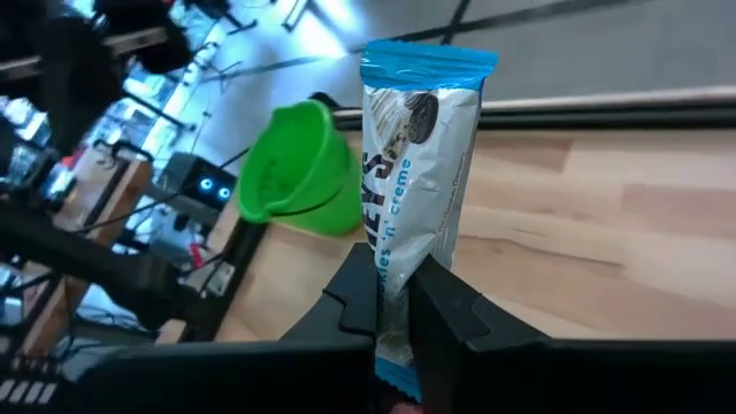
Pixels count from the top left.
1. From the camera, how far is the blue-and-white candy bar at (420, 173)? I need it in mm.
~86 millimetres
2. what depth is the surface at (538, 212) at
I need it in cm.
~36.3 centimetres
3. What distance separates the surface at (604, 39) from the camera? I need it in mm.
~1342 millimetres
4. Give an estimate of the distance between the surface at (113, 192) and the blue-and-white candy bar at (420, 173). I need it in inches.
~68.5 inches
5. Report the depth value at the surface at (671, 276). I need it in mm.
~278 millimetres
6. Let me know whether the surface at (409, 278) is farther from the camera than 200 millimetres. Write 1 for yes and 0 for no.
0
